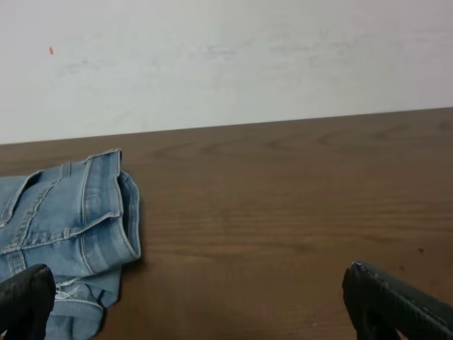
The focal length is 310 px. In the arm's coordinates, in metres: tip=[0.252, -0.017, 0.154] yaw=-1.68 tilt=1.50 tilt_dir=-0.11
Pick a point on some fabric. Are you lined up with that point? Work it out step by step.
Fabric: pixel (53, 217)
Where the gripper would land if lowered vertically: below the picture
Offset right in the picture ≈ -0.137 m
Offset up in the picture ≈ 0.155 m
Picture right, in the arm's axes = (cos(yaw), sin(yaw)) = (cos(-1.68), sin(-1.68)) = (-0.109, -0.994)
Picture up, in the arm's axes = (-sin(yaw), cos(yaw)) = (0.994, -0.109)
Move = offset right × picture right + offset up × picture up = -0.137 × (-0.109, -0.994) + 0.155 × (0.994, -0.109) = (0.169, 0.119) m
Target = tip + move = (0.252, -0.017) + (0.169, 0.119) = (0.421, 0.102) m
Distance to move = √(0.169² + 0.119²) = 0.207 m
Lined up (within 0.02 m)? 0.207 ≥ 0.02, so no
